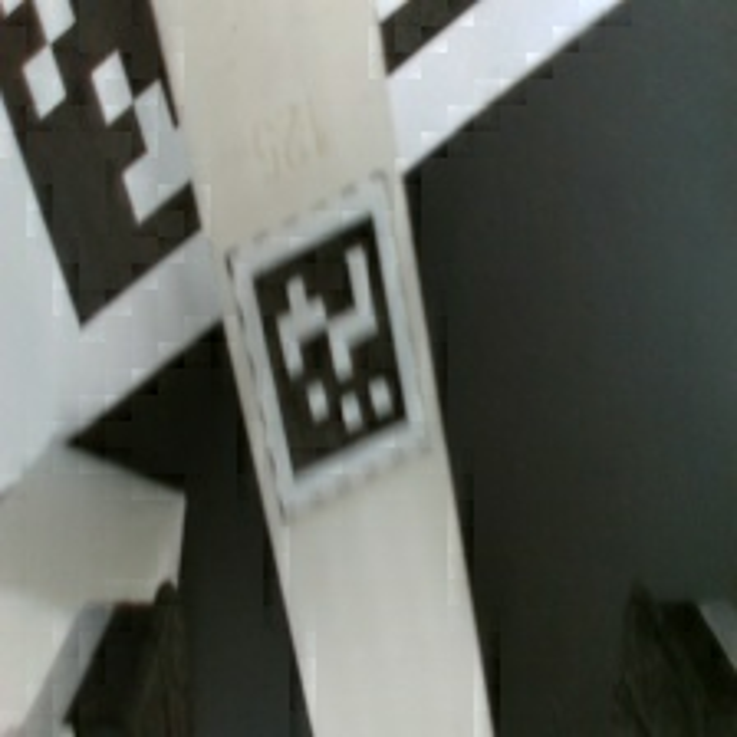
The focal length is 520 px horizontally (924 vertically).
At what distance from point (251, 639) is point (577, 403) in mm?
82

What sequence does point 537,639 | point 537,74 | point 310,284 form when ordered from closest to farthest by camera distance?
point 310,284 < point 537,74 < point 537,639

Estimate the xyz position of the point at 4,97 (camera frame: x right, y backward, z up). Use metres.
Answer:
(-0.075, -0.105, 0.030)

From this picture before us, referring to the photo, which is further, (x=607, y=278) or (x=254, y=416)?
(x=607, y=278)

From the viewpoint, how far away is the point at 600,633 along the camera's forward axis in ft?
0.414

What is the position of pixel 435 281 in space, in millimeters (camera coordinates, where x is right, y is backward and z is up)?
(13, -112, 10)

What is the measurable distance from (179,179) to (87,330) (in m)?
0.028

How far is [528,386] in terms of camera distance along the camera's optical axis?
4.56 inches

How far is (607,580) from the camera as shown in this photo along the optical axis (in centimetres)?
12.4

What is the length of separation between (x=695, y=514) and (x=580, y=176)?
0.054m

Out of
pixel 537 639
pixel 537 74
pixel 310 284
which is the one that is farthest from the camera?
pixel 537 639

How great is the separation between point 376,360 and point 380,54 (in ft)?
0.087

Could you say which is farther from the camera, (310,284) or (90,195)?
(90,195)

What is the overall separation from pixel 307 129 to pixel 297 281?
1.3cm

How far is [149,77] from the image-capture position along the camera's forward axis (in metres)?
0.105

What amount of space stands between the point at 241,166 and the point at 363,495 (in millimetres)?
35

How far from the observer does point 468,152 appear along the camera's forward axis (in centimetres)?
10.8

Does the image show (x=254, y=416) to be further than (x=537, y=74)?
No

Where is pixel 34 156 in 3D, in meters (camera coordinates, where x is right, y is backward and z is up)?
(-0.070, -0.107, 0.024)

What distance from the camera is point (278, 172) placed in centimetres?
7.9

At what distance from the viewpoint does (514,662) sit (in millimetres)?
127

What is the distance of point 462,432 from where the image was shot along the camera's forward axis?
4.63 inches

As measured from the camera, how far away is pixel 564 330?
114 millimetres
